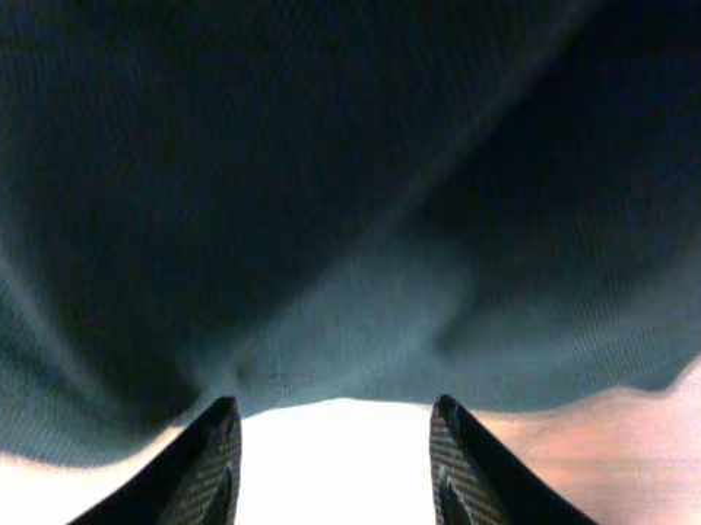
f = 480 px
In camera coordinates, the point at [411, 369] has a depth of 148 mm.
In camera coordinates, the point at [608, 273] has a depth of 120 mm.
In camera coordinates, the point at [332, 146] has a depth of 97 mm.
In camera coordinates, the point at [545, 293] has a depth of 125 mm.
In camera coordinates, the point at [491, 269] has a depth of 122 mm.
